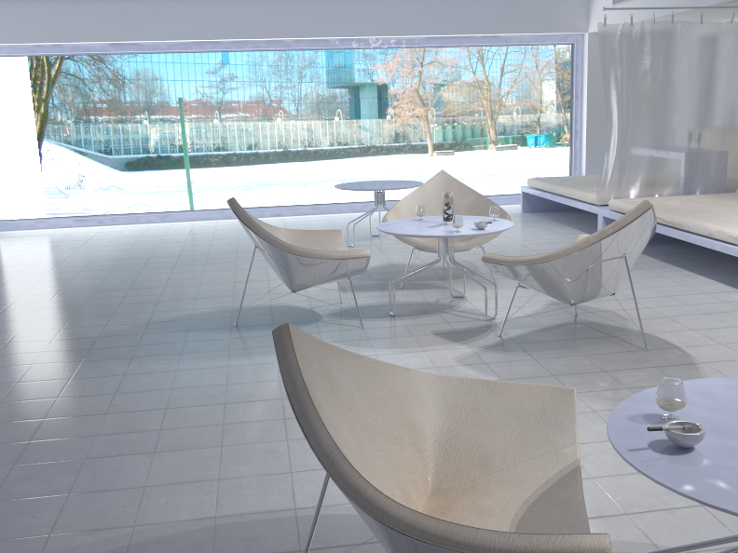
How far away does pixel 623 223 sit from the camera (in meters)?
3.97

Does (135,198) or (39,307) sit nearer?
(39,307)

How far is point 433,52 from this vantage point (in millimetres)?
11257

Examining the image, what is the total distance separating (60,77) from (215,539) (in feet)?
31.2

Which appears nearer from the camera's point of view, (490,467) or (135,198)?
(490,467)

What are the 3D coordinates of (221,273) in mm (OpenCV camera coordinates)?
(-1157, -25, 6507)

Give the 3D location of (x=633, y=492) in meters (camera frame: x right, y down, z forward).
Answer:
(0.86, 0.70, 2.66)

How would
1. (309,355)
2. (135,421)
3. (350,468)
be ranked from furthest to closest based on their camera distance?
1. (135,421)
2. (309,355)
3. (350,468)

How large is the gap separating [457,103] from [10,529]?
31.8 ft

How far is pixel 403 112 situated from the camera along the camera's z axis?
11.4 m

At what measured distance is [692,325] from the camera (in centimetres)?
455

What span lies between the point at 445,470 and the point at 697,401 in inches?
26.1

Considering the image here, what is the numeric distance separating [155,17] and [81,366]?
5.84 m

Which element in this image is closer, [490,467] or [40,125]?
[490,467]

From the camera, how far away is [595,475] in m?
2.78

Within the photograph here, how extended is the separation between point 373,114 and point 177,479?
895 centimetres

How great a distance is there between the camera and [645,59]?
6969mm

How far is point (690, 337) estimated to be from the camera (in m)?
4.32

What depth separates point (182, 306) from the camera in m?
5.44

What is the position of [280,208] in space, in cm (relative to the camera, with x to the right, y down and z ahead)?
(-104, -80, 975)

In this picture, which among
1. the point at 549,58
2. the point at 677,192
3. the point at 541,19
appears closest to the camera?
the point at 677,192

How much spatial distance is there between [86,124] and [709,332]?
28.7ft

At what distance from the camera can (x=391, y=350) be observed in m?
4.30
